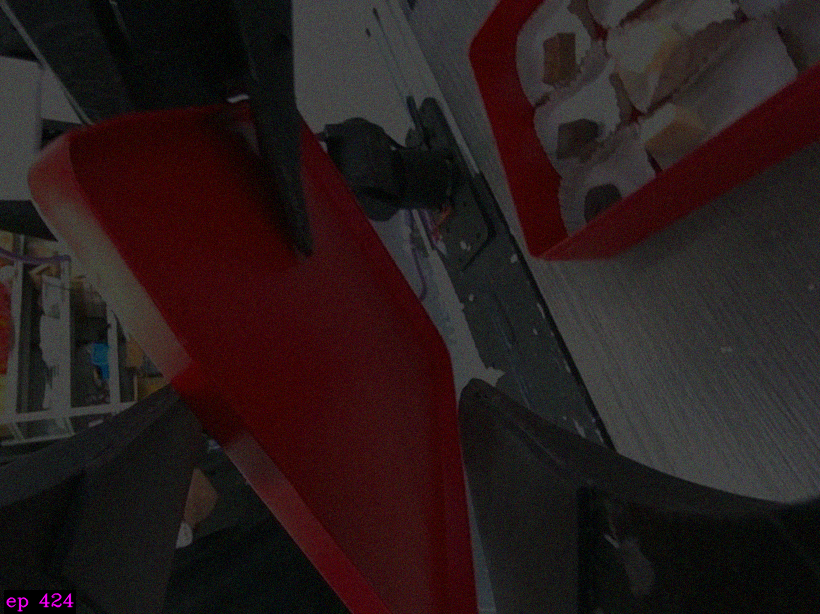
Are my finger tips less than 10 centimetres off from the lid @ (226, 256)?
yes
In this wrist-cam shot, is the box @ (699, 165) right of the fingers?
yes
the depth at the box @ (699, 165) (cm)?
28.7 centimetres
